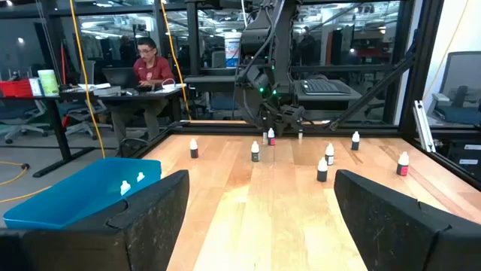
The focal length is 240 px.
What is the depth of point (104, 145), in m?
2.65
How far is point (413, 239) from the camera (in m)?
0.06
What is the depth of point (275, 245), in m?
0.33
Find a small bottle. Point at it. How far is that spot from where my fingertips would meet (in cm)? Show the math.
Where the fingertips would meet: pixel (265, 180), depth: about 11.0 cm
Small bottle: pixel (403, 162), depth: about 49.7 cm
Ahead = object depth - fingertip depth = 49.7 - 11.0 = 38.7 cm
Right of the fingertips: about 32.1 cm
Down from the fingertips: about 3.3 cm
Distance = sqrt(ahead^2 + right^2 + down^2) = sqrt(38.7^2 + 32.1^2 + 3.3^2) = 50.4 cm
